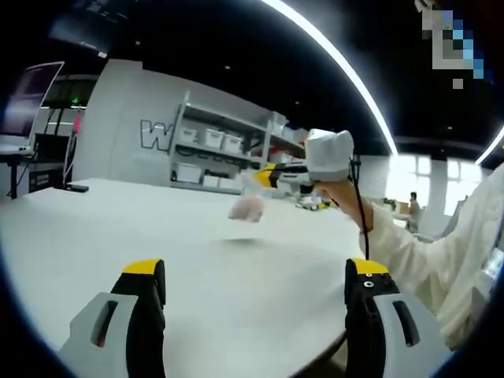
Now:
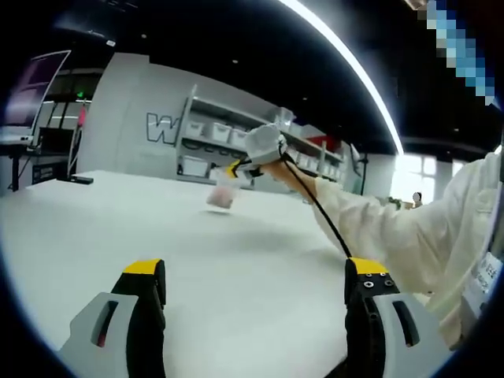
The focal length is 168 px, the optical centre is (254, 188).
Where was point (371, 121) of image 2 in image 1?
[363, 123]
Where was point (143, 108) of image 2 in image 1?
[137, 114]
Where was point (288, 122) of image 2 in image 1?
[281, 126]
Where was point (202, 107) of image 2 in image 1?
[195, 113]
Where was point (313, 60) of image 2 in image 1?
[304, 64]
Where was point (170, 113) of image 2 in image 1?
[163, 119]
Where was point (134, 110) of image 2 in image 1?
[128, 117]
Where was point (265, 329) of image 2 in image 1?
[259, 330]
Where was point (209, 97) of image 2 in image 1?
[202, 103]
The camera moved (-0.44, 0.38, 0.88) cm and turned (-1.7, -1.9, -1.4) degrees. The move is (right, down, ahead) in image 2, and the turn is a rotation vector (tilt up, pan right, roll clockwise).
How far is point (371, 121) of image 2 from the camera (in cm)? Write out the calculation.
Same point in image 1: (363, 123)
Lens distortion: too large to triangulate
Depth by eye ≈ 319.3 cm
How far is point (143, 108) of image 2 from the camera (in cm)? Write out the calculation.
Same point in image 1: (137, 114)
Lens distortion: too large to triangulate
Depth by eye ≈ 206.0 cm
